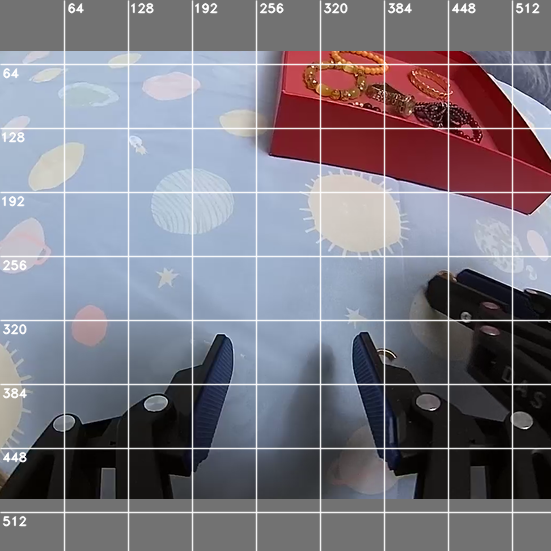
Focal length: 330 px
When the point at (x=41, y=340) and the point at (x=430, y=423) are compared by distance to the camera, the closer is the point at (x=430, y=423).
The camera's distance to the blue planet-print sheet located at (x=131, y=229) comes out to 158 millimetres.
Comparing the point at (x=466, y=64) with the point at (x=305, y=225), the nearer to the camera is the point at (x=305, y=225).
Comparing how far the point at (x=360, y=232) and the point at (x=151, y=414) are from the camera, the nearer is the point at (x=151, y=414).
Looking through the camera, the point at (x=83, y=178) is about 167 millimetres away.
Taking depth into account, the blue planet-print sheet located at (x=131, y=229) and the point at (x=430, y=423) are 157 millimetres apart.
